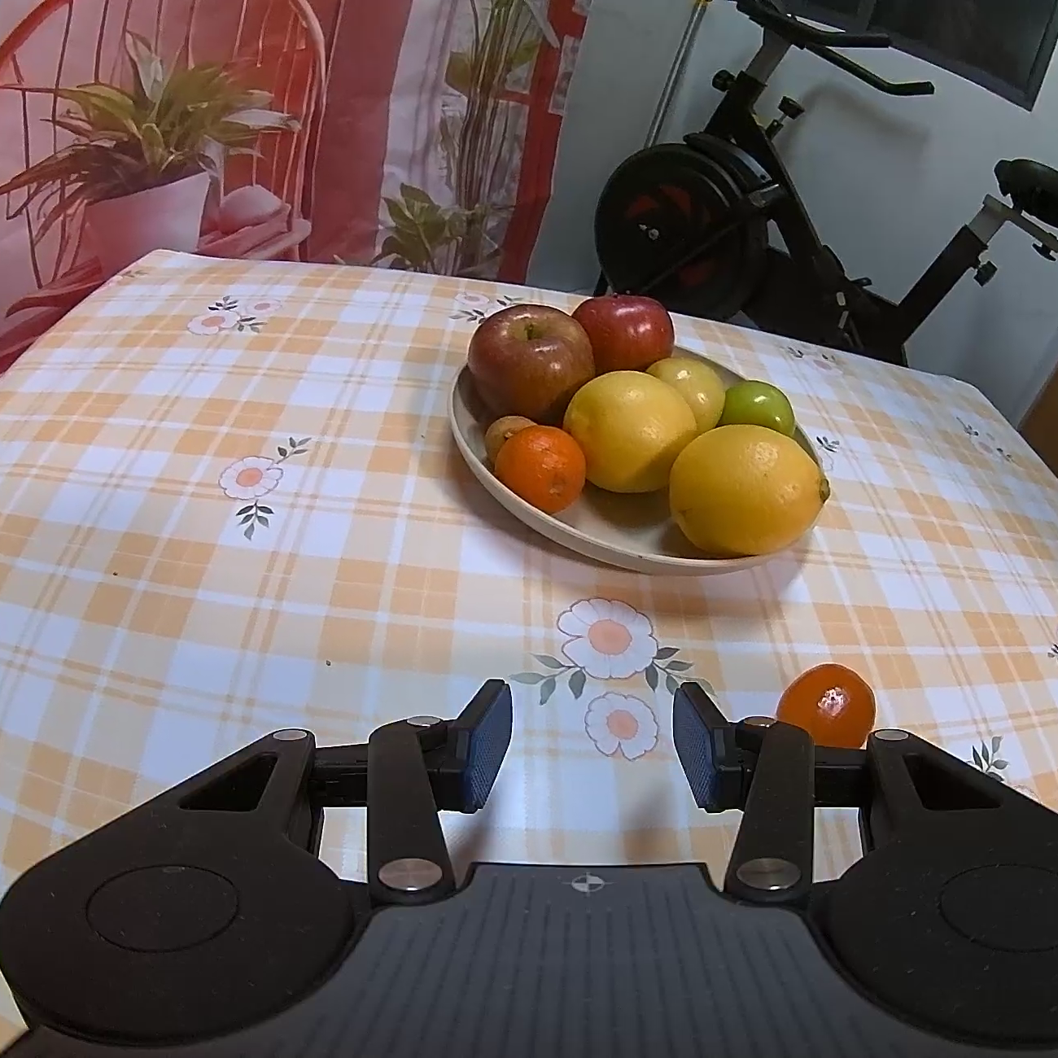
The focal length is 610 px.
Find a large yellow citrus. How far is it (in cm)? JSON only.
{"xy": [631, 424], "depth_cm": 25.2}
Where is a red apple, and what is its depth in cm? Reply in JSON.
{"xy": [526, 358], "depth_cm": 26.9}
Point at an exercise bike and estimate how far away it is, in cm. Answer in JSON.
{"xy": [684, 215], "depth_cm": 123.7}
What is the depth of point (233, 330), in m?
0.334
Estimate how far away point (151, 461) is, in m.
0.242
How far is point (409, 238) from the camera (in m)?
0.760
